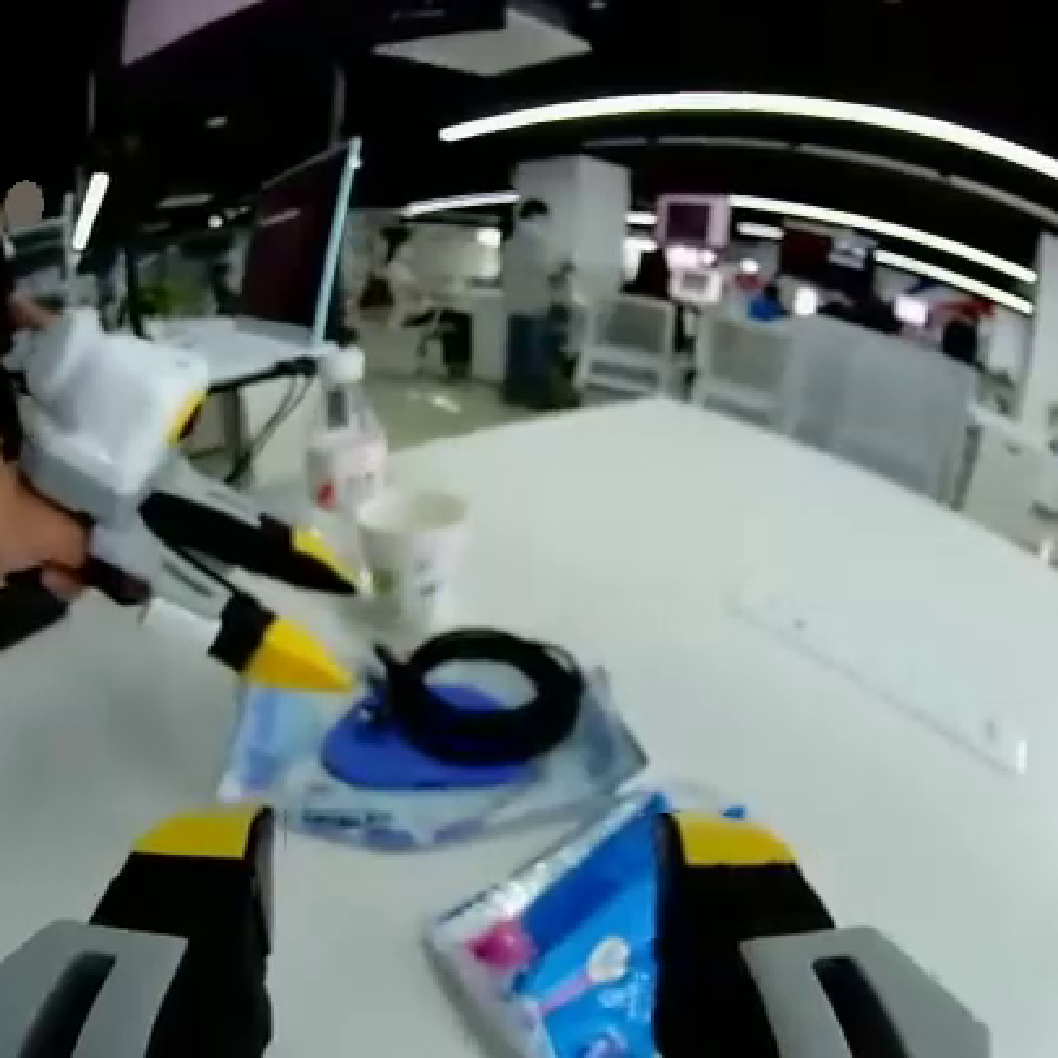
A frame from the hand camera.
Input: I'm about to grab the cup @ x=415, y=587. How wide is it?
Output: The cup @ x=415, y=587: about 6.2 cm.
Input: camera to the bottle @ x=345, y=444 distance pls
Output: It's about 37.7 cm away.
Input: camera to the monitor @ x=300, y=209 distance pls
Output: Maybe 54.8 cm.
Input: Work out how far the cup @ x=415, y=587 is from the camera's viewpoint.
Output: The depth is 35.3 cm.
